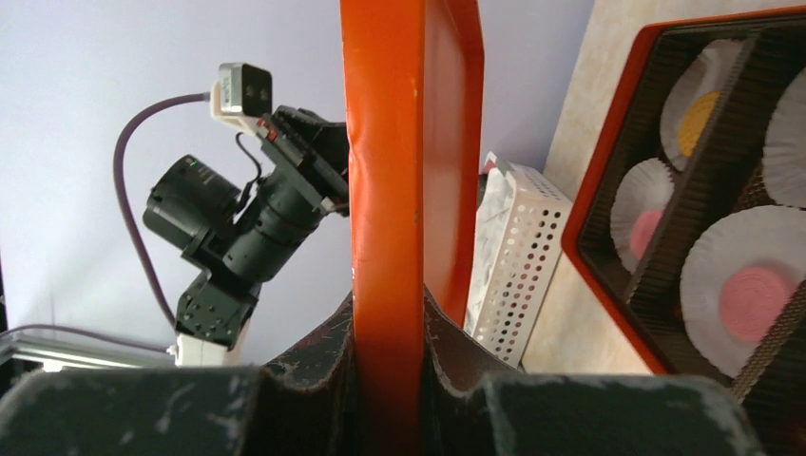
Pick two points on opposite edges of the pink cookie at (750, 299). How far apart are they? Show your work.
True span ≈ 4.5 cm
Edge pixels: (729, 332), (771, 269)
Span in pixels = √((771 − 729)² + (332 − 269)²) = 76 px
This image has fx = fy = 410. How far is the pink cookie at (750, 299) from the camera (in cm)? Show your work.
Depth = focal length × true span / span in pixels = 410 × 4.5 / 76 = 24.3 cm
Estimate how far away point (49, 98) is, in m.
0.653
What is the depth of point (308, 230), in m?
0.348
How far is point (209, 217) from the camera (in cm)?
33.3
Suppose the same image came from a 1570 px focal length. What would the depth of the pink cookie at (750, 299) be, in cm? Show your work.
Depth = focal length × true span / span in pixels = 1570 × 4.5 / 76 = 93.0 cm
